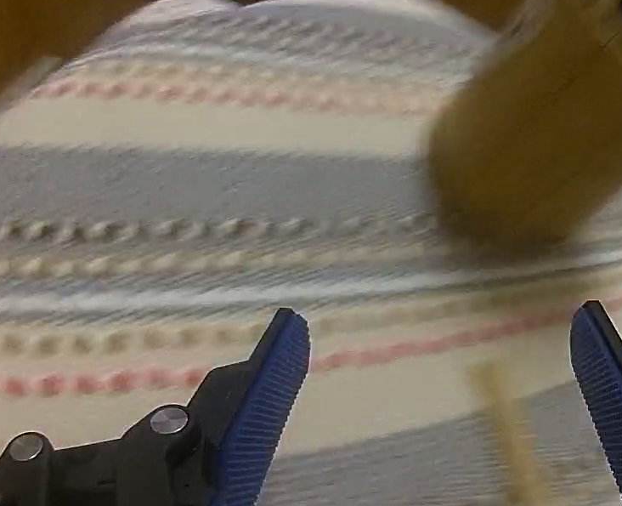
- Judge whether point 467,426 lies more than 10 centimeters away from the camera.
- Yes
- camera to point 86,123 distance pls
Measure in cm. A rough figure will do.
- I'd estimate 21 centimeters.
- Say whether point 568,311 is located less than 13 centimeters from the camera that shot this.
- No
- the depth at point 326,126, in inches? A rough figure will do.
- Roughly 10 inches from the viewpoint.
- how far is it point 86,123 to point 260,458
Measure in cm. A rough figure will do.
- roughly 17 centimeters
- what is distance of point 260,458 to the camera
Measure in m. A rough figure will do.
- 0.10 meters or so.
